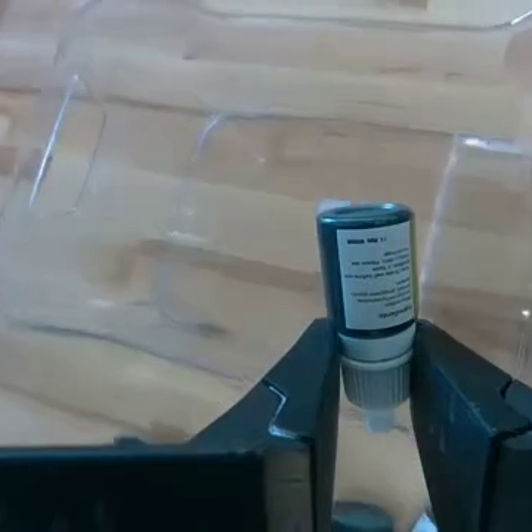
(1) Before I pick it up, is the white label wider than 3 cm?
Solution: No.
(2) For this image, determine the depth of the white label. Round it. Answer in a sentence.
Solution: The camera sees the white label at a depth of 9 cm.
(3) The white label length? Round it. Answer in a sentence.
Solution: In real life, the white label is about 2 cm long.
